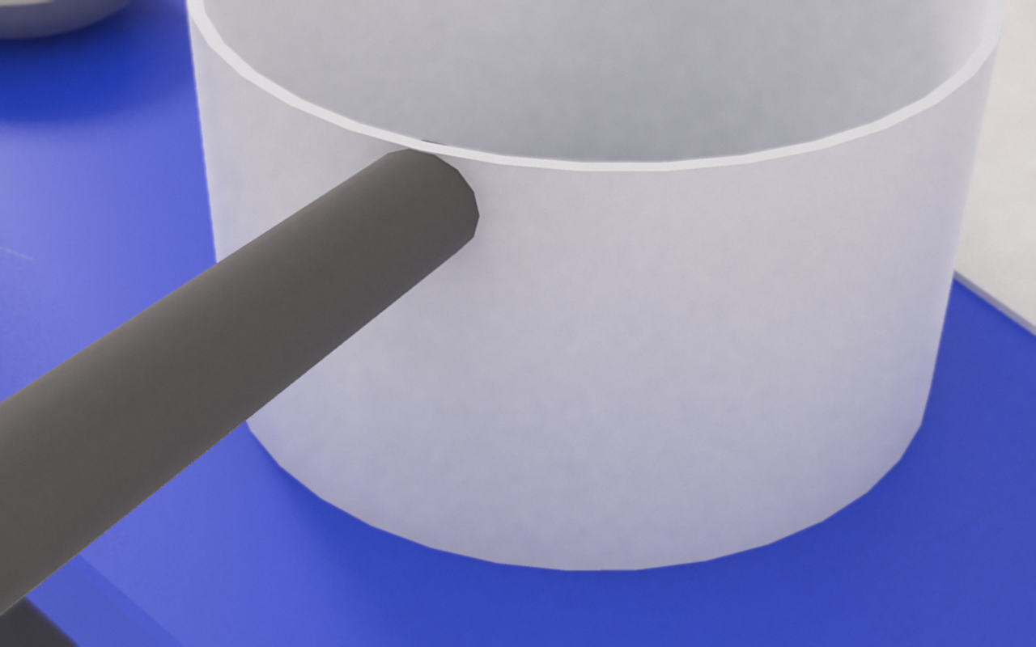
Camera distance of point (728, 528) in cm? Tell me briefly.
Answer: Roughly 40.3 cm.
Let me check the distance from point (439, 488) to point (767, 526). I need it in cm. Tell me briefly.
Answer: Somewhere around 6.8 cm.
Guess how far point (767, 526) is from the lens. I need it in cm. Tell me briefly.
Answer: That's 40.7 cm.
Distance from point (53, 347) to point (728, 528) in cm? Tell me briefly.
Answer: Approximately 16.7 cm.
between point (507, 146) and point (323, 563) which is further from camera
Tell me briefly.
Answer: Point (507, 146) is the farther one.
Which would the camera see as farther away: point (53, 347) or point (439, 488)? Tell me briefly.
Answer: Point (53, 347) sits farther back.
